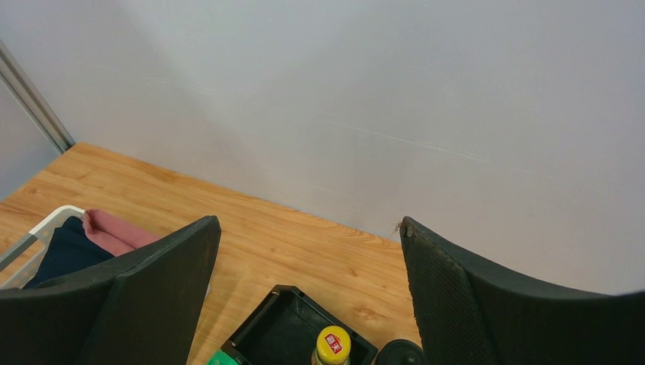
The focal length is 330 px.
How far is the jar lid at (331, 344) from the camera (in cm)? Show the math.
Actual span ≈ 3.2 cm
Edge pixels: (316, 344), (350, 344)
Span in the image = 350 - 316 = 34 px
Depth = focal length * actual span / span in the image = 330 * 3.2 / 34 = 31.1 cm
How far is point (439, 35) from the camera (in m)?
0.340
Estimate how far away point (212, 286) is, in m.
0.548
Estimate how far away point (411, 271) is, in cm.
12.9
